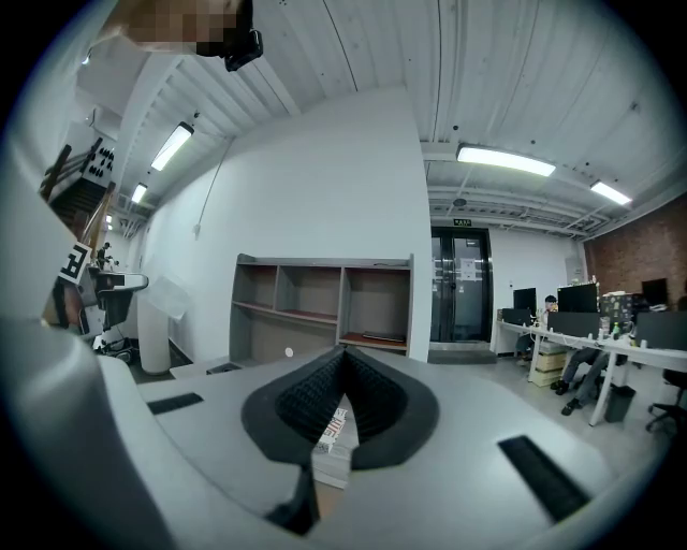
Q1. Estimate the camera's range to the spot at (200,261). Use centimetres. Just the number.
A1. 115

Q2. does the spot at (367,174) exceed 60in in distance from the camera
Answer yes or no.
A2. No.

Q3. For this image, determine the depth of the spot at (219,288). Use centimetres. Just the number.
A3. 101

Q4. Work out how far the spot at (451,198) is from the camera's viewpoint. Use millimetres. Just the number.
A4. 2178

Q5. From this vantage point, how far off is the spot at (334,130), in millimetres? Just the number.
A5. 966

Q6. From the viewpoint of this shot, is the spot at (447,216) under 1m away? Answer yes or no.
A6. No.

